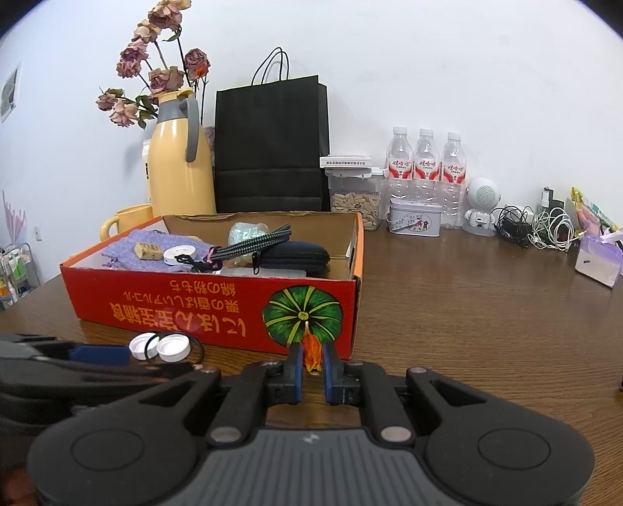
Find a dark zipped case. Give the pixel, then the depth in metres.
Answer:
(294, 255), 0.269 metres

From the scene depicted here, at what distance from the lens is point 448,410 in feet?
0.202

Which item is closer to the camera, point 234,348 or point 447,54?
point 234,348

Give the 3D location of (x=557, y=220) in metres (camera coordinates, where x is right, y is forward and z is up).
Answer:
(0.576, 0.486, 0.143)

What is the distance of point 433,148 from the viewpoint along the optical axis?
1.888ft

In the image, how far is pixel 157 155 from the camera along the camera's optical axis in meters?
0.472

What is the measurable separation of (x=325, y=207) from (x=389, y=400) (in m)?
0.568

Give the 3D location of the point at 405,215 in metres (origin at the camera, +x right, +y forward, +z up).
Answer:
(0.183, 0.543, 0.130)

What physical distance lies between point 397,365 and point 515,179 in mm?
646

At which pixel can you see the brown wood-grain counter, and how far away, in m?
[487, 331], 0.249 m

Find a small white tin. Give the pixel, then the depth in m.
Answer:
(416, 222), 0.544 m

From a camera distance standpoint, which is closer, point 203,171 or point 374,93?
point 203,171

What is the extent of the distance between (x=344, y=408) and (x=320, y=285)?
0.279ft

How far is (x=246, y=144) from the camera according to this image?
582 mm

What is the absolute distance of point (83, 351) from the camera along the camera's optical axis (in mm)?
152

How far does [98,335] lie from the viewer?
246 millimetres

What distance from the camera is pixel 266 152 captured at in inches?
22.75

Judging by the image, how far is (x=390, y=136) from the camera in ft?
1.982

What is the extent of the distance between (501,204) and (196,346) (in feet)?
2.367
